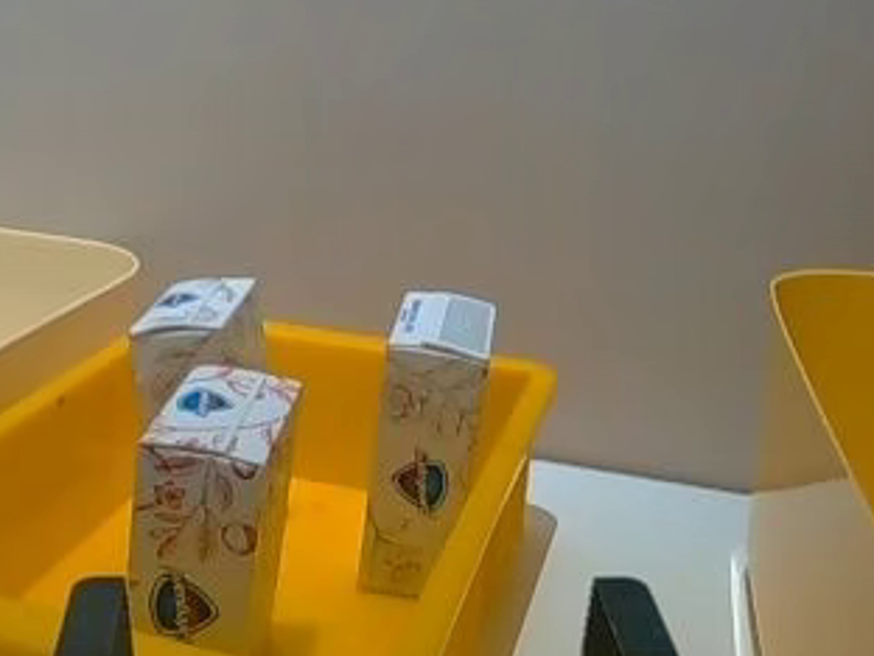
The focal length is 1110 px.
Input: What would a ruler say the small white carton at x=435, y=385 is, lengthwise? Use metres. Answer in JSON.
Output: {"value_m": 0.111}
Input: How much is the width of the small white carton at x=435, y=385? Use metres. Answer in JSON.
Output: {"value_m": 0.033}
